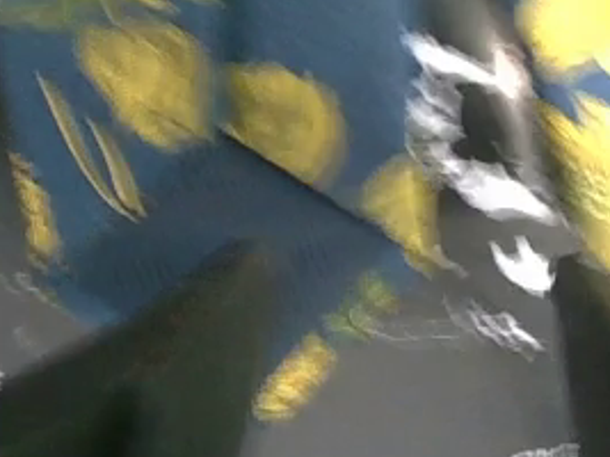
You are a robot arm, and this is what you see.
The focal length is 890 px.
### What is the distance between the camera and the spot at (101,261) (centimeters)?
15.6

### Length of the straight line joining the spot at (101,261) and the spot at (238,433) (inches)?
1.9

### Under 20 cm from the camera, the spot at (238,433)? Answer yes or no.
yes

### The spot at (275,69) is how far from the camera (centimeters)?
14.4

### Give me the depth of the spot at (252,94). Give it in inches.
5.7

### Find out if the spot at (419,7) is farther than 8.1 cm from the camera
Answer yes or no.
yes

